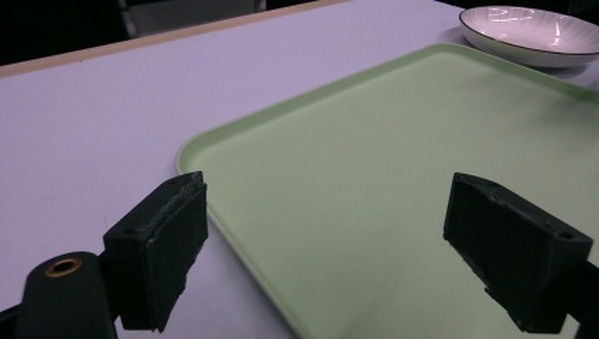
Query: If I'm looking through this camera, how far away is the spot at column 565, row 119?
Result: It's about 12 in away.
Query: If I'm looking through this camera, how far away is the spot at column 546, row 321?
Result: It's about 3 in away.
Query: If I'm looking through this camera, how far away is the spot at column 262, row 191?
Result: It's about 9 in away.
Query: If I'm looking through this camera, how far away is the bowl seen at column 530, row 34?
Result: It's about 17 in away.
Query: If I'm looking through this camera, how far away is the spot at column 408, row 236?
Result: It's about 8 in away.
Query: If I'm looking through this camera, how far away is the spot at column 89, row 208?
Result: It's about 8 in away.
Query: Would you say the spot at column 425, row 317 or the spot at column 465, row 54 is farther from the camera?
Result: It would be the spot at column 465, row 54.
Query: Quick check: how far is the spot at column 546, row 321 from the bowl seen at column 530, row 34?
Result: It's about 21 in.
